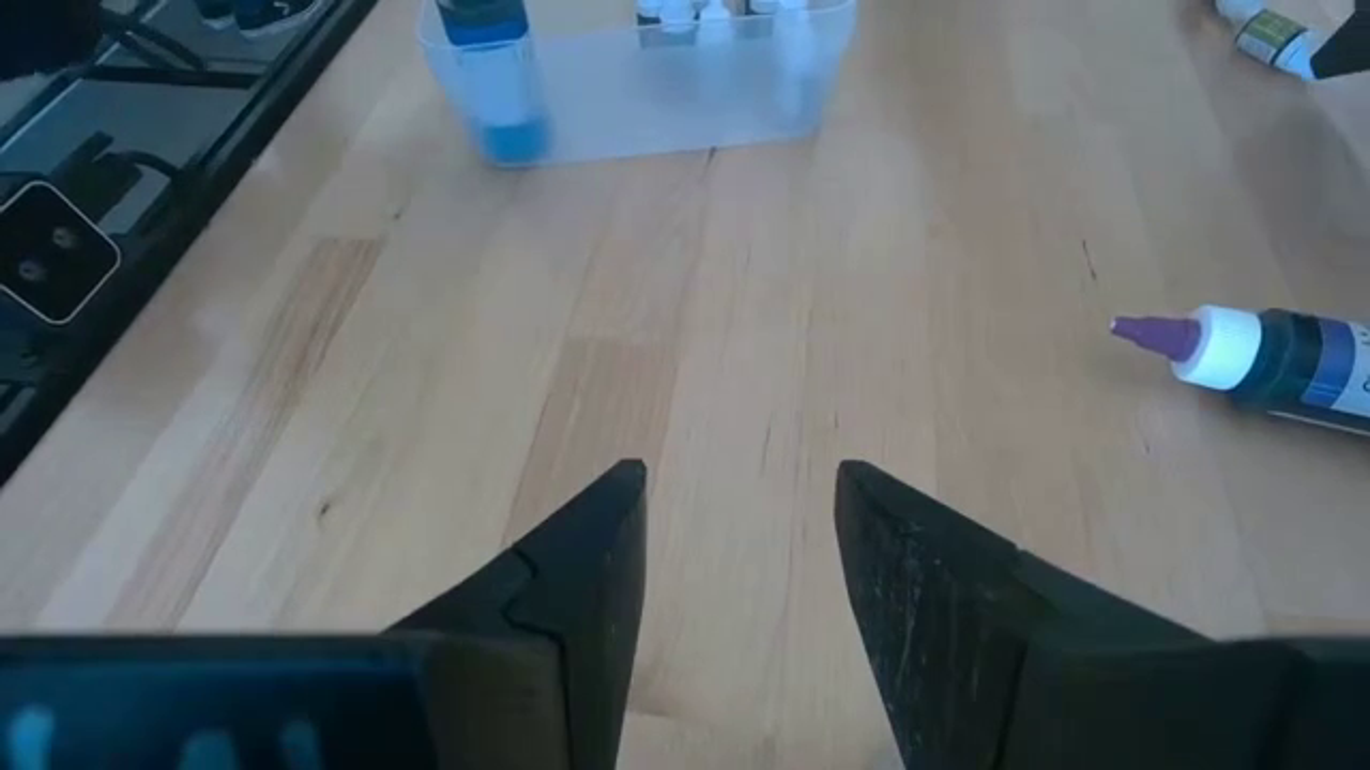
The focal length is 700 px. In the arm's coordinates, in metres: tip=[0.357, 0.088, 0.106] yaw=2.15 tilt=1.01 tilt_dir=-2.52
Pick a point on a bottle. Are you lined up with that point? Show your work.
Bottle: pixel (1287, 360)
Spot straight below the gripper: (740, 684)
Gap right in the picture: about 0.178 m
Gap up in the picture: about 0.087 m
Picture right, in the arm's axes = (cos(yaw), sin(yaw)) = (cos(2.15), sin(2.15)) = (-0.547, 0.837)
Picture up, in the arm's axes = (-sin(yaw), cos(yaw)) = (-0.837, -0.547)
Move = gap right * picture right + gap up * picture up = 0.178 * (-0.547, 0.837) + 0.087 * (-0.837, -0.547) = (-0.170, 0.101) m
New position = tip + move = (0.357, 0.088) + (-0.170, 0.101) = (0.187, 0.189) m
Length of the move = sqrt((-0.170)^2 + 0.101^2) = 0.198 m
Lined up (within 0.02 m)? 0.198 >= 0.02, so no
